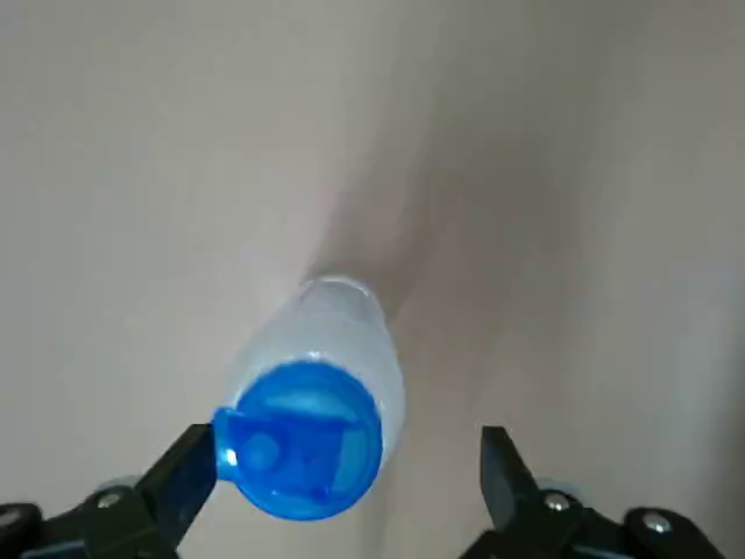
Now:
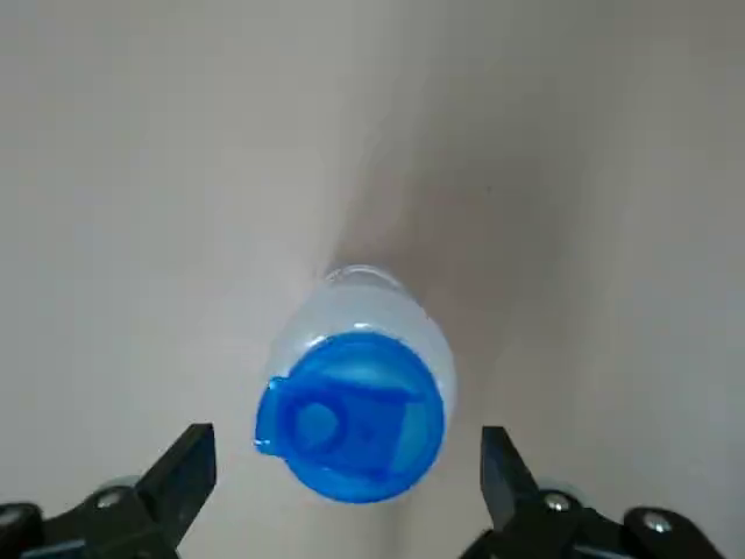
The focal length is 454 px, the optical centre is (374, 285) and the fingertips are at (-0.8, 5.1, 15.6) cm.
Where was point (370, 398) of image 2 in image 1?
[310, 427]
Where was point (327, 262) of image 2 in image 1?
[307, 269]
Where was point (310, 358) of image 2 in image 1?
[257, 387]
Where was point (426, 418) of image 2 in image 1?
[365, 443]
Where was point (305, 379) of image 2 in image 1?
[251, 408]
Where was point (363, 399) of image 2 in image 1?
[303, 428]
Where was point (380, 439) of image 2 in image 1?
[320, 463]
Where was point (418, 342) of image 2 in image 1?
[364, 368]
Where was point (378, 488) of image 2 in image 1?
[322, 507]
